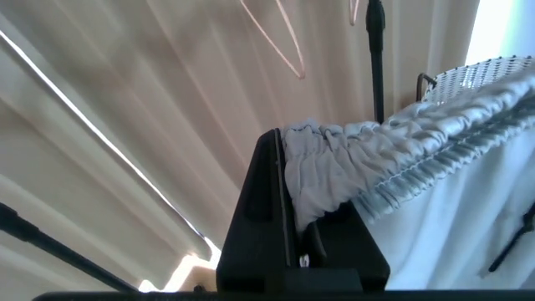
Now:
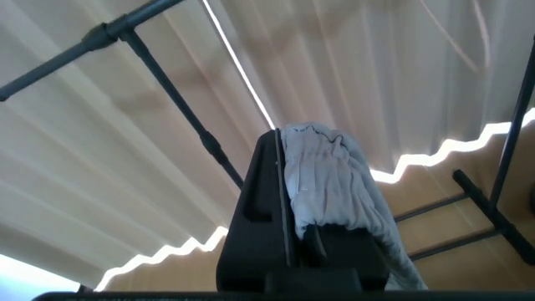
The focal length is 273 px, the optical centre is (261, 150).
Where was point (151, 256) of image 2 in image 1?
out of view
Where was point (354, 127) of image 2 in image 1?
[241, 157]
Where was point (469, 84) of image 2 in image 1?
[343, 103]
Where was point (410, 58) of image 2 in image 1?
[280, 81]
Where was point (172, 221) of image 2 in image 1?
out of view
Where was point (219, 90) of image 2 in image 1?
[53, 132]
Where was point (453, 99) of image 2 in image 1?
[332, 118]
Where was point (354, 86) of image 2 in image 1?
[228, 113]
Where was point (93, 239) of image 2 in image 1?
out of view
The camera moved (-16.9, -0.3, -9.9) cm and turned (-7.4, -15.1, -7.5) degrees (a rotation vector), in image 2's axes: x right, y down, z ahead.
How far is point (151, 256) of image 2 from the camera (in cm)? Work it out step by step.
Match in image 1: out of view, so can't triangulate
Estimated depth ≈ 147.2 cm
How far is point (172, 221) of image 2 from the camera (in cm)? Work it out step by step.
Match in image 1: out of view, so can't triangulate
Estimated depth ≈ 127.9 cm
